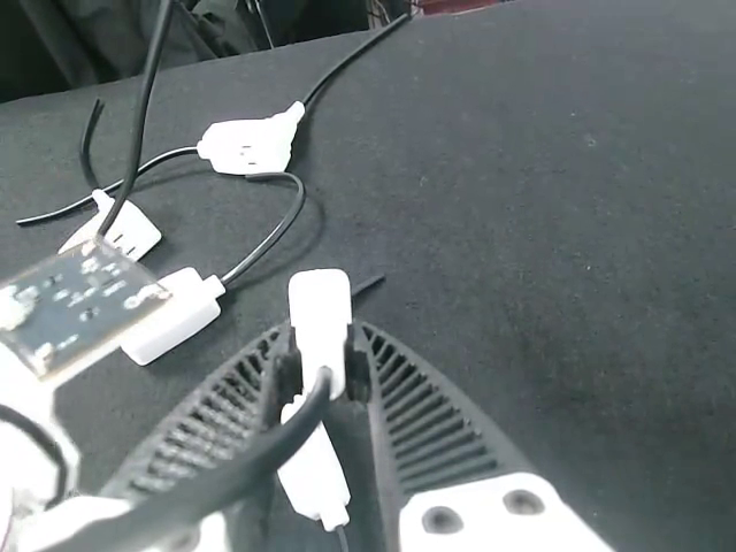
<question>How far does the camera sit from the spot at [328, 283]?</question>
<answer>Approx. 13.3 centimetres</answer>
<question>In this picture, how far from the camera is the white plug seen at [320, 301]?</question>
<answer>Approx. 13.0 centimetres</answer>
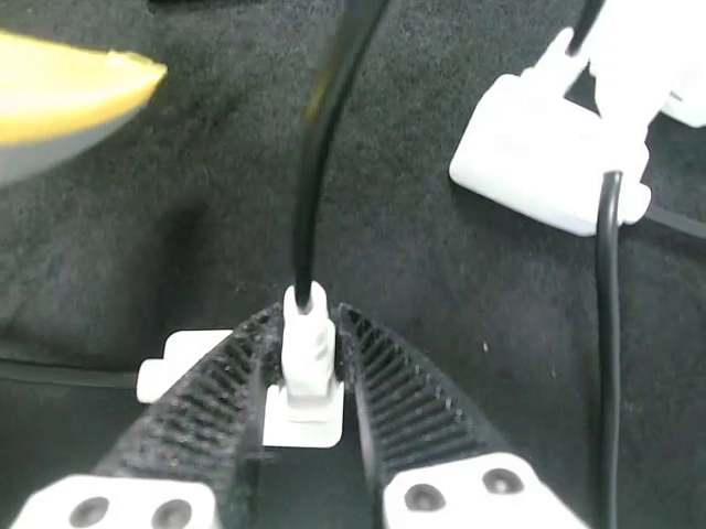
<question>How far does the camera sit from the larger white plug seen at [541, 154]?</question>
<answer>Approx. 13.6 centimetres</answer>
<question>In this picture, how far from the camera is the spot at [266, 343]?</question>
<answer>Approx. 11.4 centimetres</answer>
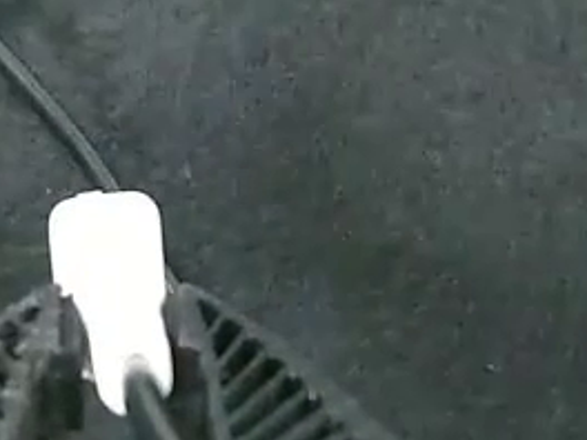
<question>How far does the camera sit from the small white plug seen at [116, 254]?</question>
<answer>Approx. 13.1 centimetres</answer>
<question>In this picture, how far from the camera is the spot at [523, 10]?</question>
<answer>Approx. 18.9 centimetres</answer>
